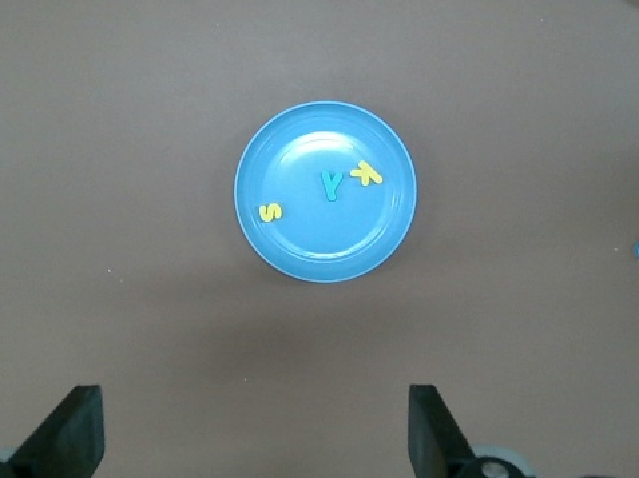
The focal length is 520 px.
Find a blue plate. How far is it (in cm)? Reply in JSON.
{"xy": [326, 180], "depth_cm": 57.6}
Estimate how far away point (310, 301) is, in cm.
59.8
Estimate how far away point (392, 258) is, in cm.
59.5
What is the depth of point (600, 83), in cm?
57.9
